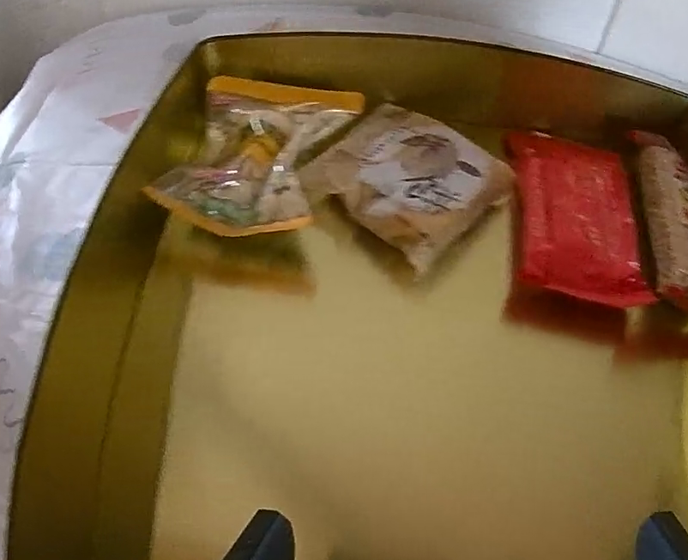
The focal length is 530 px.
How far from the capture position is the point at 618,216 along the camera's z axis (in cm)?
22.1

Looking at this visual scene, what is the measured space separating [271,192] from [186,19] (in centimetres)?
23.2

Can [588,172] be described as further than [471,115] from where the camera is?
No

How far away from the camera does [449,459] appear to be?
18.0 centimetres

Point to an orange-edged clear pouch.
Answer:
[250, 173]

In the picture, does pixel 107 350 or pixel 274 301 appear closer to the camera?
pixel 107 350

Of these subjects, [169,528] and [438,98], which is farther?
[438,98]

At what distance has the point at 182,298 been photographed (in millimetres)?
223

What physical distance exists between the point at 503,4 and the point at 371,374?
289 millimetres

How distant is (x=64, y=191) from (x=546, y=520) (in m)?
0.289

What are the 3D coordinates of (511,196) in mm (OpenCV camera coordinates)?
(80, -43, 248)

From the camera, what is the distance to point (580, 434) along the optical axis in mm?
182

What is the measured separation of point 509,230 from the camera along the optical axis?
237mm

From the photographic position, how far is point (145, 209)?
22.2cm

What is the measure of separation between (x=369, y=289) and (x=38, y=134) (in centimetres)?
25.3

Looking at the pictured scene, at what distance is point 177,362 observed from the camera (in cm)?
20.6

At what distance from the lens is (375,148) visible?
0.787ft

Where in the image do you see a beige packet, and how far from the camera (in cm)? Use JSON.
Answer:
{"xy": [412, 185], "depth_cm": 22.1}

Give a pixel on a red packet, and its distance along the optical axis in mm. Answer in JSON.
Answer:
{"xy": [579, 220], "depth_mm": 221}

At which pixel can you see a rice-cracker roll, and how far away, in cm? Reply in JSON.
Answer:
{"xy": [678, 225], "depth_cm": 20.5}

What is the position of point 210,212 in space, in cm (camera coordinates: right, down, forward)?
(-5.8, -3.0, 22.3)
